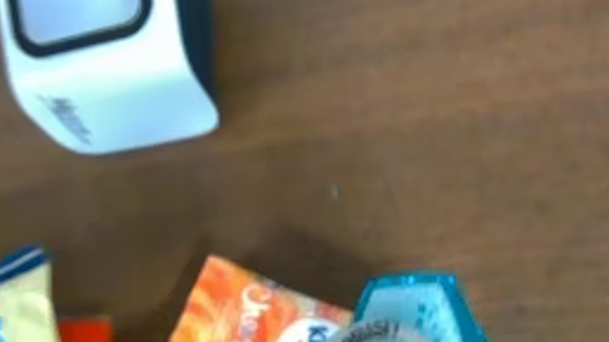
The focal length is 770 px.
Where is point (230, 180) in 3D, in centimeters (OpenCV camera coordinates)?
(-3.7, 0.5, 38.5)

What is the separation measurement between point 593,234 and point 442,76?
0.102 meters

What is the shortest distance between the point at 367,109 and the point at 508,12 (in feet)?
0.260

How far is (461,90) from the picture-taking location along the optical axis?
0.364 metres

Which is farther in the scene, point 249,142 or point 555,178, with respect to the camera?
point 249,142

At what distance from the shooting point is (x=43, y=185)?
42.0cm

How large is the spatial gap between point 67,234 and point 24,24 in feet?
0.356

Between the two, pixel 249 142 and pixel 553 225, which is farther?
pixel 249 142

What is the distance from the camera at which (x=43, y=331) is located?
318mm

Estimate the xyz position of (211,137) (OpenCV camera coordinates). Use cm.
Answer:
(-4.8, -1.6, 39.7)

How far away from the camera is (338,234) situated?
1.173 feet

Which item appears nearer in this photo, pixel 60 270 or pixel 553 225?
pixel 553 225

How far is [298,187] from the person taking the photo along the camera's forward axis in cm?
37.2

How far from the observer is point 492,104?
14.04 inches

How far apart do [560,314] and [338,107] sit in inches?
5.65

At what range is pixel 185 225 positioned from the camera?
1.260 feet

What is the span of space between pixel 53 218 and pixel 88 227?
2.4cm

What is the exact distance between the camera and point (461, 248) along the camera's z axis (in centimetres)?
33.7

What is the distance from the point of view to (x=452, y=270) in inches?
13.18

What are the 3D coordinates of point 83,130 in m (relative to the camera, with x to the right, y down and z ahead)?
(-0.111, -0.019, 0.389)

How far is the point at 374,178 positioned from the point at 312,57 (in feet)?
0.243
